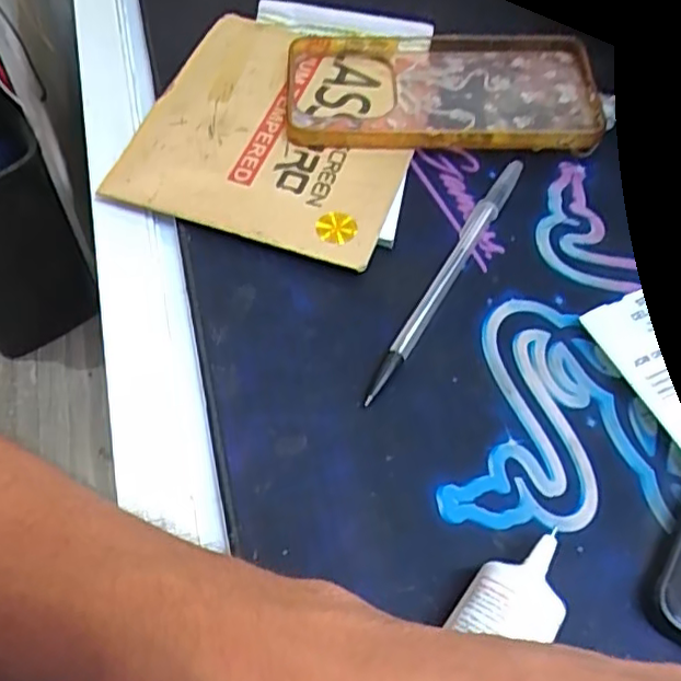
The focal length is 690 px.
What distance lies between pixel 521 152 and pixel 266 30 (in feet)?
0.553

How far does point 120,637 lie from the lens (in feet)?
0.539

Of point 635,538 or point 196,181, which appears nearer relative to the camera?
point 635,538

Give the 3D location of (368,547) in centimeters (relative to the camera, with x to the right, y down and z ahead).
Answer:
(1.0, 7.8, 25.7)

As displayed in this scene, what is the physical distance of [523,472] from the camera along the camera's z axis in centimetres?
27.5

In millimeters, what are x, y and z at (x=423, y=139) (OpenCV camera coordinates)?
(42, -103, 352)

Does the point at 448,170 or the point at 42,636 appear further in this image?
the point at 448,170

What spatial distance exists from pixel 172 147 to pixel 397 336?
156mm

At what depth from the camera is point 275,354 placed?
0.298 meters

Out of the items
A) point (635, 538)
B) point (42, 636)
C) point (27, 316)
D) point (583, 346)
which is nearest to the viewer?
point (42, 636)

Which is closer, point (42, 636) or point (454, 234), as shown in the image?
point (42, 636)

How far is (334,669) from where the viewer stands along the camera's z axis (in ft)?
0.497

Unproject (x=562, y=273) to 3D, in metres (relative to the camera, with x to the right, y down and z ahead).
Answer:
(0.107, -0.033, 0.332)

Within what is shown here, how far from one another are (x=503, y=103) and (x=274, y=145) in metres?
0.129

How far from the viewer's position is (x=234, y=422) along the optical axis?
27.9cm

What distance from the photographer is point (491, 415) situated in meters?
0.287

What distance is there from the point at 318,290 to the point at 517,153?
0.133m

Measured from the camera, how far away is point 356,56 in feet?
1.273

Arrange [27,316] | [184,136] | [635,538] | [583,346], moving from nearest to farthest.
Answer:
[635,538] < [583,346] < [184,136] < [27,316]

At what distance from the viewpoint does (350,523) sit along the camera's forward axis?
0.261 m

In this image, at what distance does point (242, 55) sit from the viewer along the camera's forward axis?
0.384 meters

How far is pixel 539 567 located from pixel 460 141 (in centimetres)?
21.7

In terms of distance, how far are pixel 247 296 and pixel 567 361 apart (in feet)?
0.478
